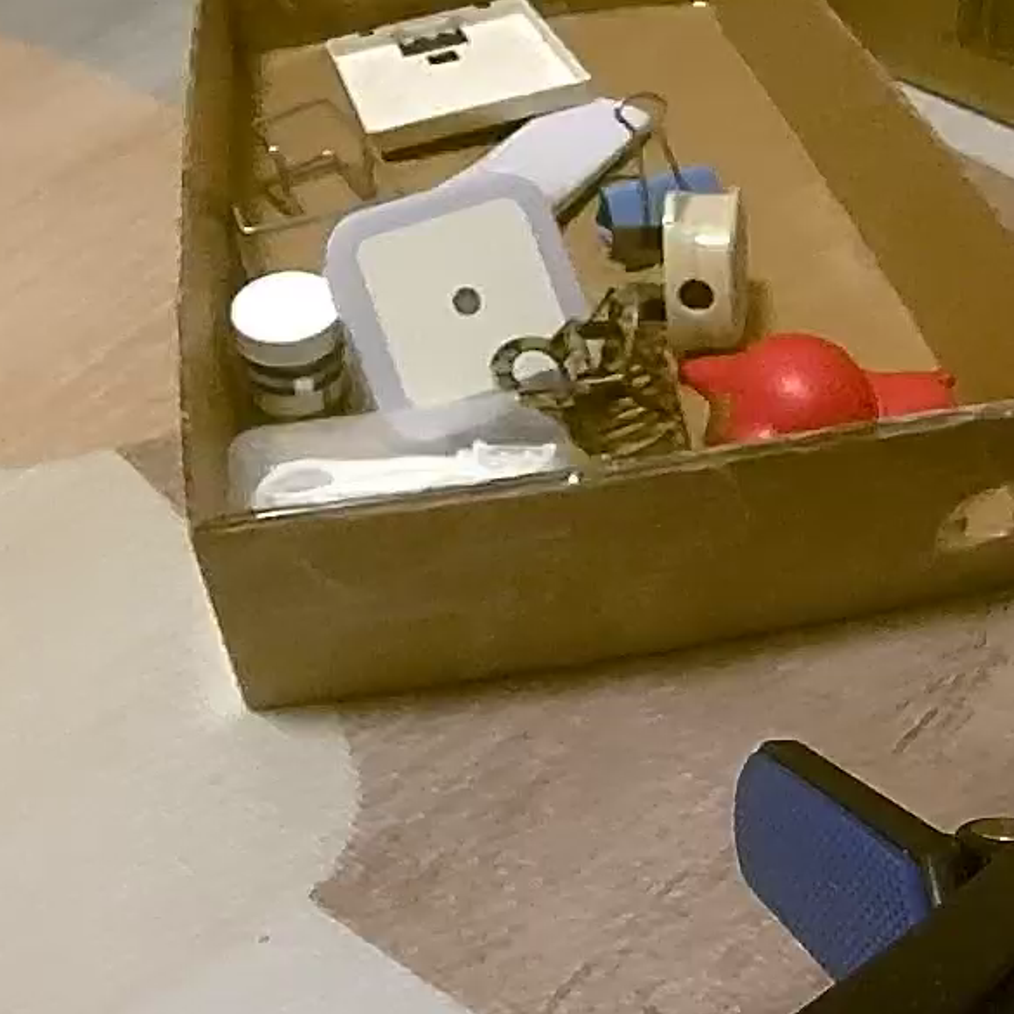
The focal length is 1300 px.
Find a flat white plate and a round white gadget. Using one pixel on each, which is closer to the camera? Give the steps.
Flat white plate: pixel (456, 78), depth ~ 49.5 cm
Round white gadget: pixel (702, 266), depth ~ 34.2 cm
Depths: 34.2 < 49.5
Closer: round white gadget
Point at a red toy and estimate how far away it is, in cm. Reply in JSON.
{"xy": [810, 389], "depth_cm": 30.4}
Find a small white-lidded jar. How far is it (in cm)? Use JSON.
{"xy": [290, 338], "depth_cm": 35.0}
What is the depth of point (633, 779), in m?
0.279
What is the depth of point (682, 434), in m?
0.327
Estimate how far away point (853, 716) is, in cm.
28.0
